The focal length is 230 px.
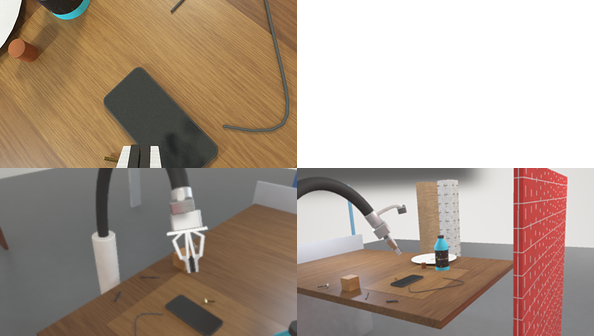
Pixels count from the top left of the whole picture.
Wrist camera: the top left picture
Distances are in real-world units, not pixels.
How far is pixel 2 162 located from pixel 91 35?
20.9 centimetres

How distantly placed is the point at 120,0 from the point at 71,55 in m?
0.102

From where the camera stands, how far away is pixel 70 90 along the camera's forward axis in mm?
309

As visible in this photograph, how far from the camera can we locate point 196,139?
26.0 cm

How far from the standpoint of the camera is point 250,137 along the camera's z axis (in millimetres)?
258

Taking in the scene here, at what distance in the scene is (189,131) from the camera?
263 mm

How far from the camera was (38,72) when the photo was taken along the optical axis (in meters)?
0.323

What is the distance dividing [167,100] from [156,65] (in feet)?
0.158

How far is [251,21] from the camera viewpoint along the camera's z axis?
28.0 cm

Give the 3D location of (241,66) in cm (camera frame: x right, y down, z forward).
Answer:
(11.1, -2.1, 27.3)

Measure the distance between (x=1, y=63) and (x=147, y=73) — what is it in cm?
22.1

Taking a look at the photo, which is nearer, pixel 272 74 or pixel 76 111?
pixel 272 74

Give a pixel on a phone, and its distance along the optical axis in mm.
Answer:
(159, 121), 271 mm

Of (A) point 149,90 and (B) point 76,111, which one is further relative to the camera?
(B) point 76,111

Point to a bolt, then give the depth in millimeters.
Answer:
(111,159), 274 millimeters

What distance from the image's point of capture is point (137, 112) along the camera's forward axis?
0.913ft

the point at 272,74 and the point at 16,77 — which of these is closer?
the point at 272,74

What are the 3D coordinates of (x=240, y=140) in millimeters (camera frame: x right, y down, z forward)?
(104, 64, 259)

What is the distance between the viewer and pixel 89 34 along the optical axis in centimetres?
31.8

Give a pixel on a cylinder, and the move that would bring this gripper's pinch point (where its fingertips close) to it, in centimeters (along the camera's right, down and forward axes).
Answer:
[23,50], offset (-15.9, -9.3, 14.4)
